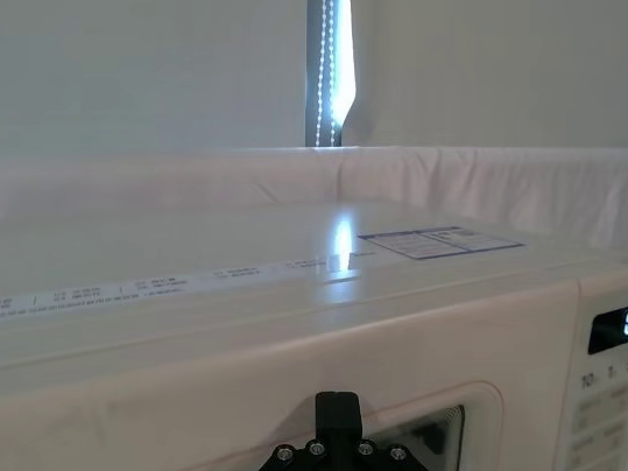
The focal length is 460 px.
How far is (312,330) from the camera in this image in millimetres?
172

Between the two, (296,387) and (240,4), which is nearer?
(296,387)

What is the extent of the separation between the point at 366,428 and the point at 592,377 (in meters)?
0.16

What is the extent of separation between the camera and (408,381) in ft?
0.62

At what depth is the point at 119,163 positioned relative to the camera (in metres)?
0.42

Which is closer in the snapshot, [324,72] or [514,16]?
[324,72]

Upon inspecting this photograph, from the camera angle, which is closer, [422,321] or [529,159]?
[422,321]

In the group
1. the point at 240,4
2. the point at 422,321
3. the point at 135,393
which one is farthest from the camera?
the point at 240,4

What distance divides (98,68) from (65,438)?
0.61 metres

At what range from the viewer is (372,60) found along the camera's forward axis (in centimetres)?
76.2

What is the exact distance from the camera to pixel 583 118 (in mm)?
937

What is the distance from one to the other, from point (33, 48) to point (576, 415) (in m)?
0.69

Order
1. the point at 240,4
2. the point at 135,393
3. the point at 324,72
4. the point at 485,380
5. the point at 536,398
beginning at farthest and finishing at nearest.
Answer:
the point at 324,72 > the point at 240,4 > the point at 536,398 > the point at 485,380 > the point at 135,393

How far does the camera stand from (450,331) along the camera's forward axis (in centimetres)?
19.5

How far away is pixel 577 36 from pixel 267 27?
60.4 centimetres

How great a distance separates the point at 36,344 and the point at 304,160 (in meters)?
0.37

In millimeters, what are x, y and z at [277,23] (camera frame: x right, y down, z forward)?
(-55, -322, 704)

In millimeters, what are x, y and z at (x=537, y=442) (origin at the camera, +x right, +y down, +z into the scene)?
(120, 111, 246)

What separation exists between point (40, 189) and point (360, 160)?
0.32m

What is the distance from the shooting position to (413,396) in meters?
0.19

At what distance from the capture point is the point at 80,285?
0.711ft

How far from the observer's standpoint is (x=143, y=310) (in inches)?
7.40

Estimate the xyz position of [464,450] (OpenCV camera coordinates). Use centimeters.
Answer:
(7.3, 10.5, 22.3)
